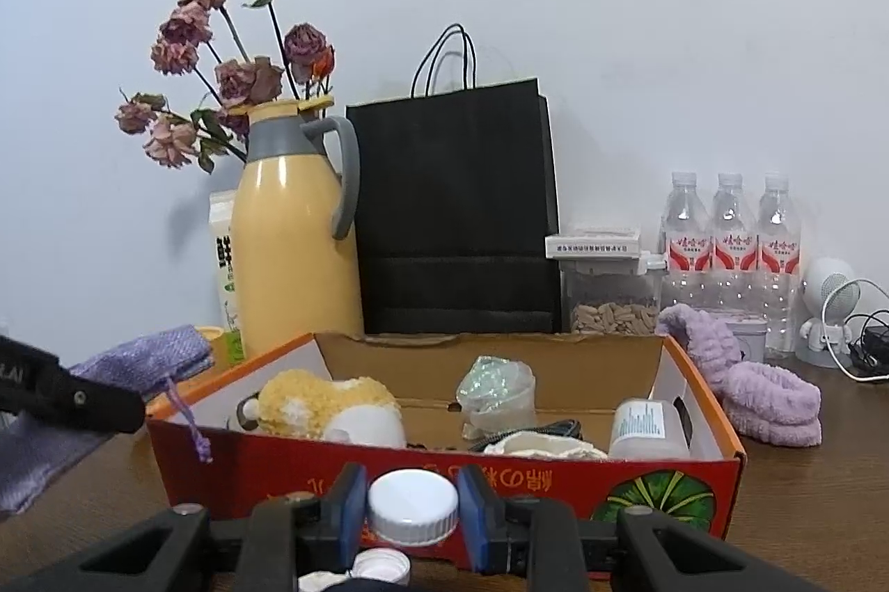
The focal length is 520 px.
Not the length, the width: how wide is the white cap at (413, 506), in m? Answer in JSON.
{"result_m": 0.021}
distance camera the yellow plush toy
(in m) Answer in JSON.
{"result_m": 0.345}
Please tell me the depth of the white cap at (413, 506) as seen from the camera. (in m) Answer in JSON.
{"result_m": 0.119}
